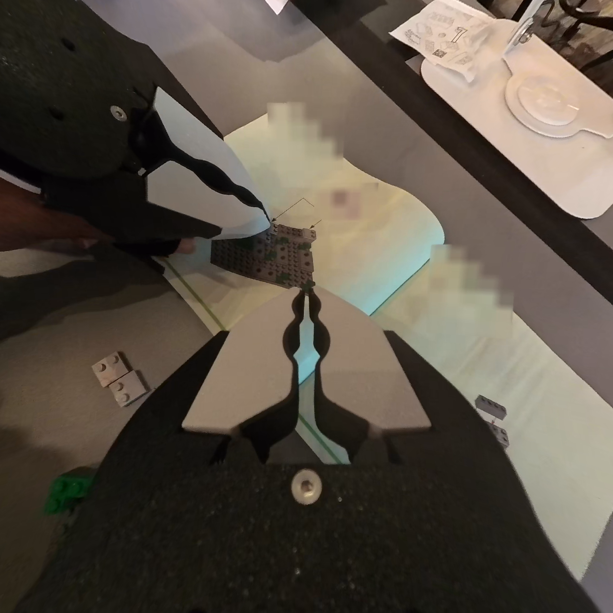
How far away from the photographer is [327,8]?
0.27 metres

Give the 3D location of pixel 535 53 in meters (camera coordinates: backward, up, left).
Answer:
(-0.280, 0.275, -0.249)

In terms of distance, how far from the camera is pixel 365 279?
0.18 metres

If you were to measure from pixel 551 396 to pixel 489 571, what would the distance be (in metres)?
0.21

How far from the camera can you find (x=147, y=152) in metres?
0.14

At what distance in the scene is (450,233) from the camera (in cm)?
21.5

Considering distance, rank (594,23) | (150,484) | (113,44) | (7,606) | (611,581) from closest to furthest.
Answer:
(150,484), (113,44), (7,606), (611,581), (594,23)

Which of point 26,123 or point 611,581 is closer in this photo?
point 26,123

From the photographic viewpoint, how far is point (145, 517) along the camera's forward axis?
45mm

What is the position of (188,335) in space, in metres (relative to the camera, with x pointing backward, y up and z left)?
(-0.173, -0.019, 0.079)

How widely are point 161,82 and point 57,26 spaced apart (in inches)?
1.55

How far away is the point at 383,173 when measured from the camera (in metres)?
0.23

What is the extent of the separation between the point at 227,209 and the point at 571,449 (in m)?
0.28

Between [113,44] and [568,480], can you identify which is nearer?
[113,44]

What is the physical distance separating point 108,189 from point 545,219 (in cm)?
32.0

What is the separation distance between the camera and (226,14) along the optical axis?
0.26 meters

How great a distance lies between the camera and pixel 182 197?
0.13m

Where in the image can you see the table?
(49, 414)
